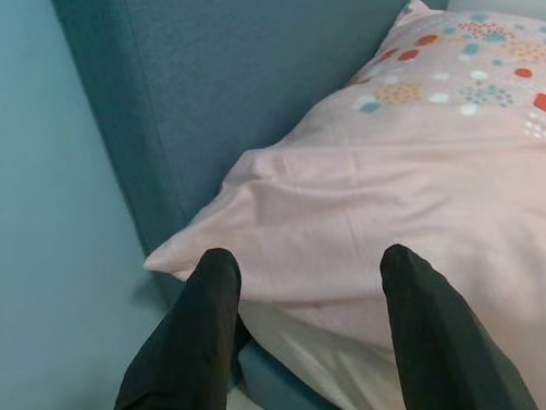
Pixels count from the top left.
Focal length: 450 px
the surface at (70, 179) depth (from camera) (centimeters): 45.2
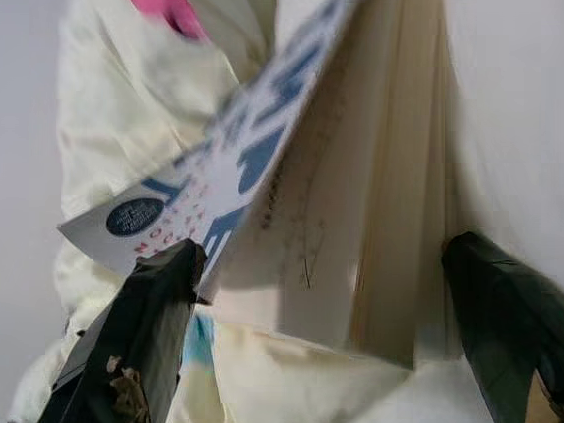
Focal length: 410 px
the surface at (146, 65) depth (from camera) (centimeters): 27.7
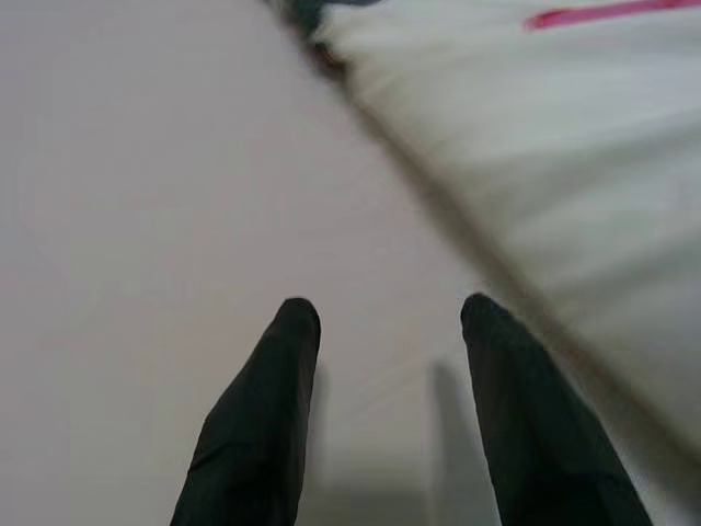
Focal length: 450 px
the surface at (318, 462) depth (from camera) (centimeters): 12.3
